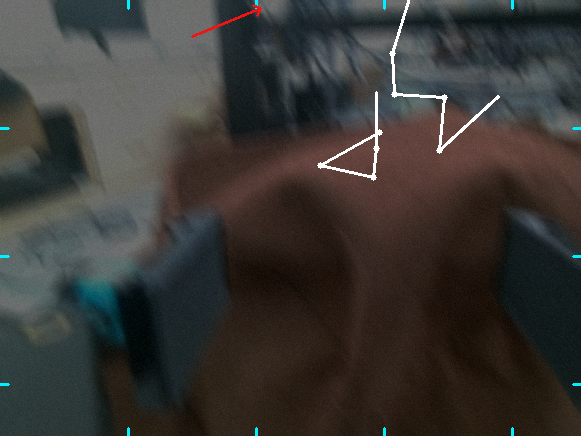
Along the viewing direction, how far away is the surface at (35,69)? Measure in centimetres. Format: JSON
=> {"answer_cm": 219.8}
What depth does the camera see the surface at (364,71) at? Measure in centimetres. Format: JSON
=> {"answer_cm": 366.9}
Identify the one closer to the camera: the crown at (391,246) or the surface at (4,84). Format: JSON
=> {"answer": "crown at (391,246)"}
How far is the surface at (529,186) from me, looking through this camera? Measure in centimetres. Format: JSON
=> {"answer_cm": 10.7}
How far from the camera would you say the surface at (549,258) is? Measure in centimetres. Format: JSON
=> {"answer_cm": 8.0}
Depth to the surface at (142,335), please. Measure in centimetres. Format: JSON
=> {"answer_cm": 7.2}
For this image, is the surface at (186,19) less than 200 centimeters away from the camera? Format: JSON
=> {"answer": false}
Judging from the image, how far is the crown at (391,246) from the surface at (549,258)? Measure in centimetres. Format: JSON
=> {"answer_cm": 4.3}
